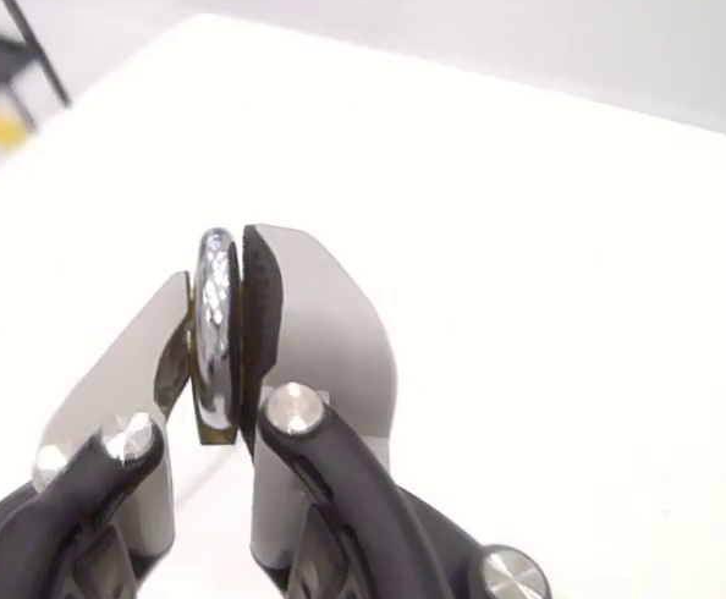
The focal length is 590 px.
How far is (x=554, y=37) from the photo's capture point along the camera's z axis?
149.8 centimetres

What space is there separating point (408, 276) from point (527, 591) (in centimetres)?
32.0

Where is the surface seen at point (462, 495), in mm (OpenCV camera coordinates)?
(49, 97, 313)

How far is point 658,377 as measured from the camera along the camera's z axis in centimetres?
34.0

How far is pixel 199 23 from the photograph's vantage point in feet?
2.08

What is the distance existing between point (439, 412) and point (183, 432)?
0.486ft

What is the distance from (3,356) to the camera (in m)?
0.39

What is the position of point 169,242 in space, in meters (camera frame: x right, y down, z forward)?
(-0.149, -0.047, 0.440)

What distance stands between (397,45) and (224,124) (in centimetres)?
122.4

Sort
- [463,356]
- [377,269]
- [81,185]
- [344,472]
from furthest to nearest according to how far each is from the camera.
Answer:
[81,185] > [377,269] > [463,356] > [344,472]

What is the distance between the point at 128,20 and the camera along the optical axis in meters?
1.95

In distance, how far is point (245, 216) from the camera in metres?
0.45

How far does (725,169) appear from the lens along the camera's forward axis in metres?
0.41

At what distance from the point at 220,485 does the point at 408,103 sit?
33.9 cm

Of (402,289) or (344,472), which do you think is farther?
(402,289)

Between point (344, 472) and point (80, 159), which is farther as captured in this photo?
point (80, 159)

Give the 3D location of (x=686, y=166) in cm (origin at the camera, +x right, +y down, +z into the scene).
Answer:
(20.6, -8.7, 41.8)

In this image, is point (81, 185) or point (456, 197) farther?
point (81, 185)

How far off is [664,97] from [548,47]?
298 mm

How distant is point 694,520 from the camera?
29.8 centimetres

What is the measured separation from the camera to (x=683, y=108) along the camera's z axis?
51.37 inches

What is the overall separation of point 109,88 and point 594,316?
1.691 feet

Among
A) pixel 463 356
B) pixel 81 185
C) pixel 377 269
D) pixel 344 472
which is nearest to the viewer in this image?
pixel 344 472
